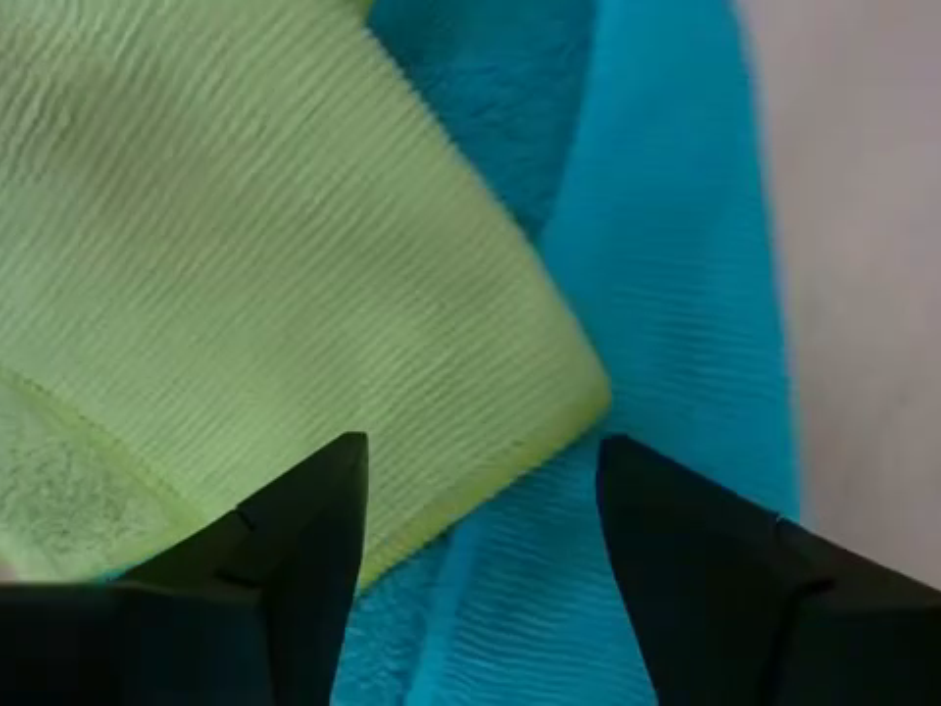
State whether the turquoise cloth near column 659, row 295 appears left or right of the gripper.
right
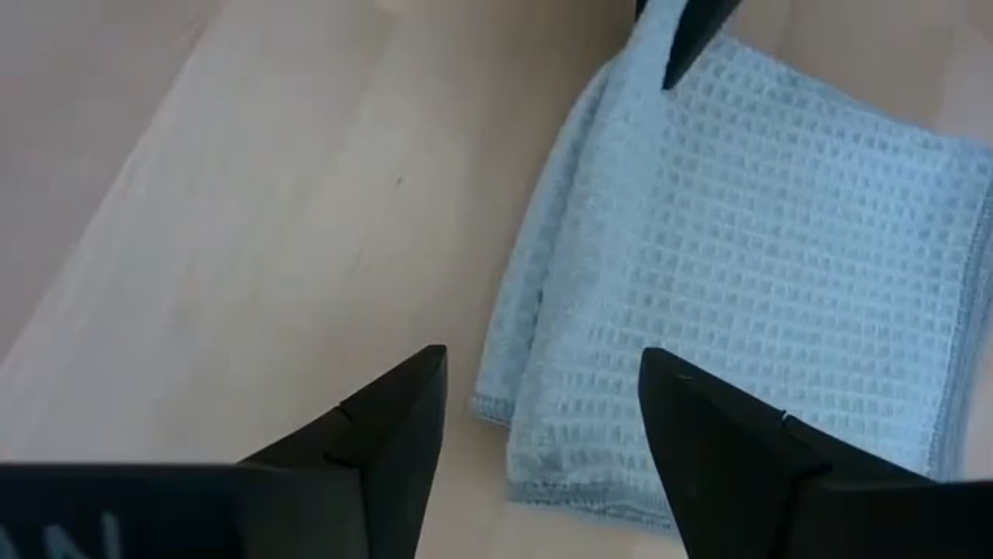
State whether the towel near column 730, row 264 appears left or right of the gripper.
right
